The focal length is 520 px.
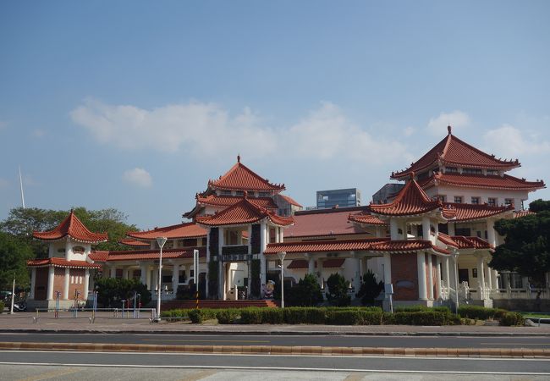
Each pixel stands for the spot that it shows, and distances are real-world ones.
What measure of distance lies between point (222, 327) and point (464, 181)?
33973 mm

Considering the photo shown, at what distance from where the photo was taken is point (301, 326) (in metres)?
25.4

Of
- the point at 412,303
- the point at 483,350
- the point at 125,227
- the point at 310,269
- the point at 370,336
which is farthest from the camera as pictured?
the point at 125,227

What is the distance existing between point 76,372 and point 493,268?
35.2 metres

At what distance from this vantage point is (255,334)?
73.4 feet

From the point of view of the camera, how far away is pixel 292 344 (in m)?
17.5

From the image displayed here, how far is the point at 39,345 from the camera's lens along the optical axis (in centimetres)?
1714

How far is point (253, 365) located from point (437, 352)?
511 cm

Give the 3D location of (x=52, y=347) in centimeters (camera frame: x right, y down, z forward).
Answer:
(-722, 510, 1689)

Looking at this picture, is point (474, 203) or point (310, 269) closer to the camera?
point (310, 269)

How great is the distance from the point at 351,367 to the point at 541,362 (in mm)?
4749

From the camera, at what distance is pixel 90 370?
12.0 meters

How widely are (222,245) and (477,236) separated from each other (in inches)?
886

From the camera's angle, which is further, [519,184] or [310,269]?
[519,184]

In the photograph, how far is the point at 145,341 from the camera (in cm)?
1888

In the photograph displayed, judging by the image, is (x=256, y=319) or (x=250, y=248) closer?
(x=256, y=319)

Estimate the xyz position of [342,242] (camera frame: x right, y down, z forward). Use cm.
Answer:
(524, 405, 4044)

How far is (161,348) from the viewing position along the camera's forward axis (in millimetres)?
15852

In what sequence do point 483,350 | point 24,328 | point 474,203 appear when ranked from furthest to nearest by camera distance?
point 474,203
point 24,328
point 483,350

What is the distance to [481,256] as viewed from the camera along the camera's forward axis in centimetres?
4194

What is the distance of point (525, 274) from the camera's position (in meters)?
38.0

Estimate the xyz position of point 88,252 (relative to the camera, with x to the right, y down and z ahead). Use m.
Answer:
(-19.44, 6.48, 54.12)

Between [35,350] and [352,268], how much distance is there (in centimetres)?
3429
